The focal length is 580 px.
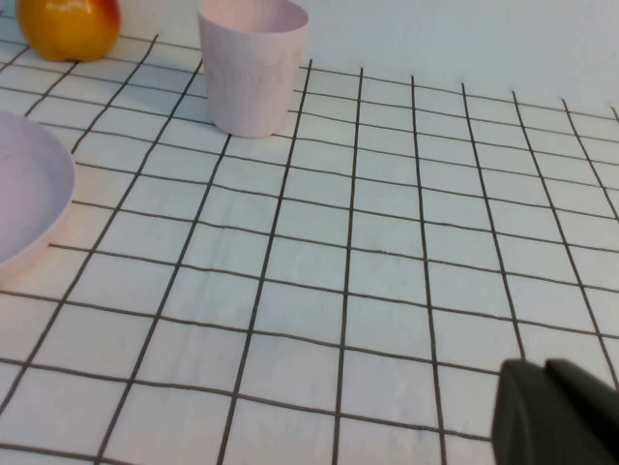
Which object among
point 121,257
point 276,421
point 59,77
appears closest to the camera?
point 276,421

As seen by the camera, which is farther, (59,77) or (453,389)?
(59,77)

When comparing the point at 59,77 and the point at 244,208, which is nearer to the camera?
the point at 244,208

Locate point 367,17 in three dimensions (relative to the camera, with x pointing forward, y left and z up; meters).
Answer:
(0.539, -0.060, 0.203)

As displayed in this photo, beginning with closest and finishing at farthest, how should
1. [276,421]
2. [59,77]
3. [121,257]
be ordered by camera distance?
[276,421] → [121,257] → [59,77]

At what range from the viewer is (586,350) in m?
0.348

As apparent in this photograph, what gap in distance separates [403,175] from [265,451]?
9.74 inches

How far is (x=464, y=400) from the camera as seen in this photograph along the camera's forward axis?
0.312 m

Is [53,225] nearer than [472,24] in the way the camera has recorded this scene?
Yes

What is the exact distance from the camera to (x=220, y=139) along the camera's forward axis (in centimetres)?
45.3

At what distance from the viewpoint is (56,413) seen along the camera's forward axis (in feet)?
0.907

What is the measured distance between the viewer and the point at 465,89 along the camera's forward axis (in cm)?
56.0

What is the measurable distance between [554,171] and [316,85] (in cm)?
21.6

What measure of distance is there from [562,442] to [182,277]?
0.286m

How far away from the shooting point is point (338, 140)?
0.472 meters

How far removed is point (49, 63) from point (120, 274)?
0.253 m

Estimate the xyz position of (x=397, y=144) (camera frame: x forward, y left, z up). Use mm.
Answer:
(480, -79, 77)

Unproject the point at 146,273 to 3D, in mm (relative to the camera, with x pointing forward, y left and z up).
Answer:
(346, 92, -20)

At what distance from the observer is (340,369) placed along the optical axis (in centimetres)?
31.5

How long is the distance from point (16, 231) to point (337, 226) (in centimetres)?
19.9

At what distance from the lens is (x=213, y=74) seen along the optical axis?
42.4 centimetres

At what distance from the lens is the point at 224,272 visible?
35.3cm

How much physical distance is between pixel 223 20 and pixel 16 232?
0.215m
